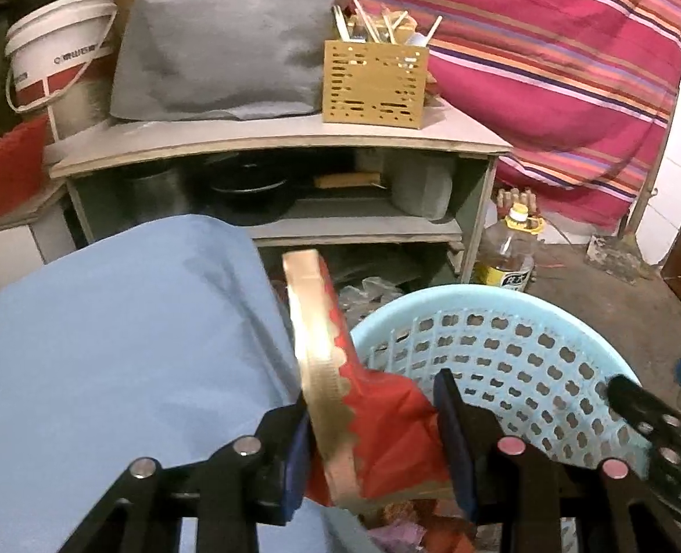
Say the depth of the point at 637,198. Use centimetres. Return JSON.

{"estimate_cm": 109.5}

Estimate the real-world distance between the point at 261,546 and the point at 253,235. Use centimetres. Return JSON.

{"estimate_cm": 55.1}

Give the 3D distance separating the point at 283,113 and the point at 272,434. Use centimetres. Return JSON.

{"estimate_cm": 56.3}

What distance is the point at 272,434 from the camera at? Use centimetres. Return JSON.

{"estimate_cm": 8.1}

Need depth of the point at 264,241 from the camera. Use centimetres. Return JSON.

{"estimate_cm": 64.2}

